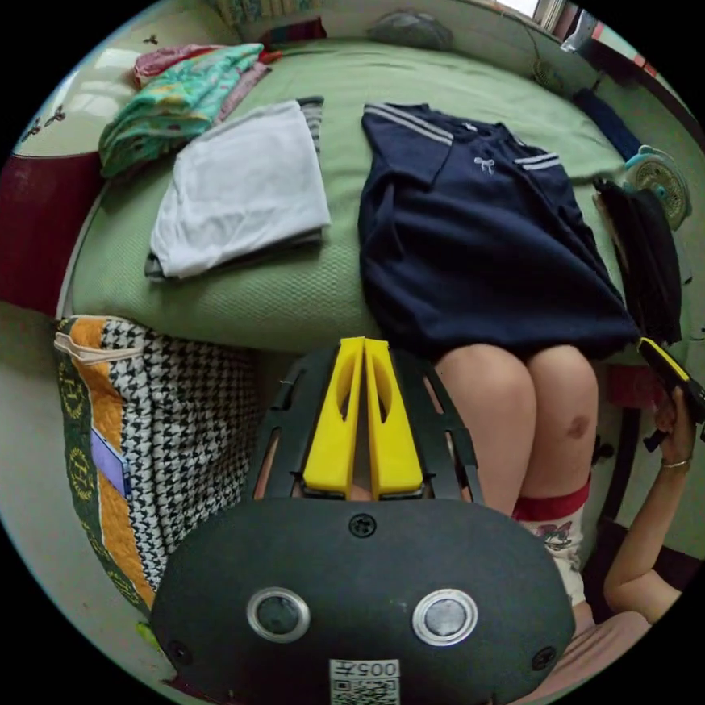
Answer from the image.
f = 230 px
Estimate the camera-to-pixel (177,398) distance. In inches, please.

15.9 inches

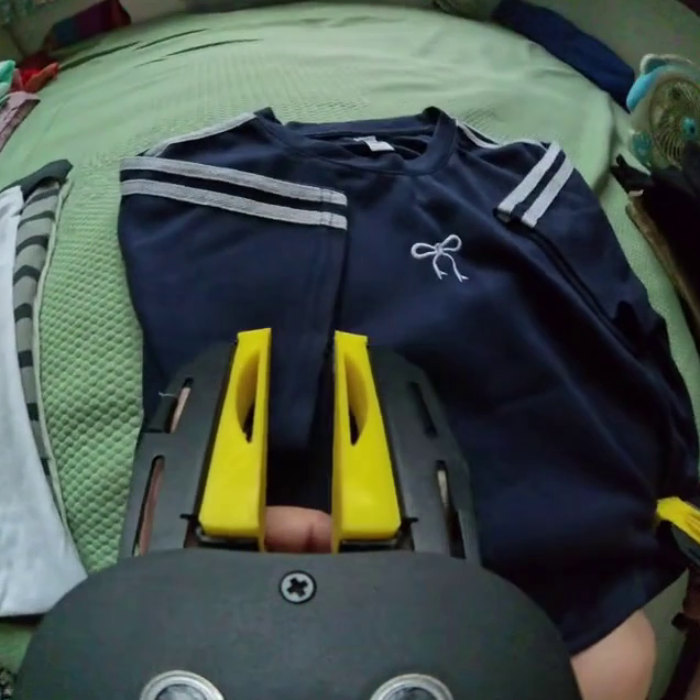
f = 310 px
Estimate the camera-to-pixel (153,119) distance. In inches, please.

11.0 inches

